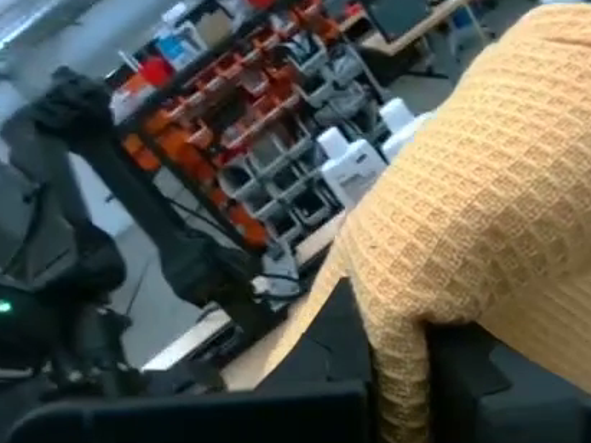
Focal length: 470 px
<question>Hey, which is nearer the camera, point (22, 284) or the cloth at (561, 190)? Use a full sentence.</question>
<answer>Looking at point (22, 284) and the cloth at (561, 190), the camera sits closer to the cloth at (561, 190).</answer>
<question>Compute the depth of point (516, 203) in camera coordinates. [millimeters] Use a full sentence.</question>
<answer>Point (516, 203) is at a depth of 75 millimeters.</answer>
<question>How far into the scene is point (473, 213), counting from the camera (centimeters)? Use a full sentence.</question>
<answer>From the lens, point (473, 213) is about 7.6 centimeters away.</answer>
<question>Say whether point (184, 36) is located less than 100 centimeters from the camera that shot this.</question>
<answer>No.</answer>
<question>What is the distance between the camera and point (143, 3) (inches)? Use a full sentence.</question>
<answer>Point (143, 3) lies at roughly 172.3 inches from the camera.</answer>
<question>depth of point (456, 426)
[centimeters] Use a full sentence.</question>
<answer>Measured from the camera, point (456, 426) is 6.4 centimeters away.</answer>
